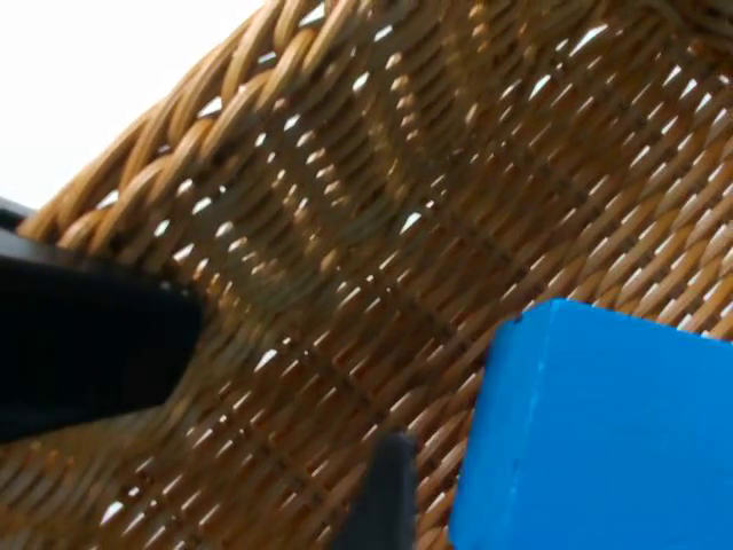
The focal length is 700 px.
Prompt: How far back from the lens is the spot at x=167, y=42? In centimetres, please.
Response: 33.2cm

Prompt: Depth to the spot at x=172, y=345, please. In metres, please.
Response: 0.118m

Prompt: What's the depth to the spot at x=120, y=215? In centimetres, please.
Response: 11.9cm

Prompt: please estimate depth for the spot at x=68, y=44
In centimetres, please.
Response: 33.5cm

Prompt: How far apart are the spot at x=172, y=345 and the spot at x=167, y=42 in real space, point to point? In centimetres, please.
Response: 25.6cm

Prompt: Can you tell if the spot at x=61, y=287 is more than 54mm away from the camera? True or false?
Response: true

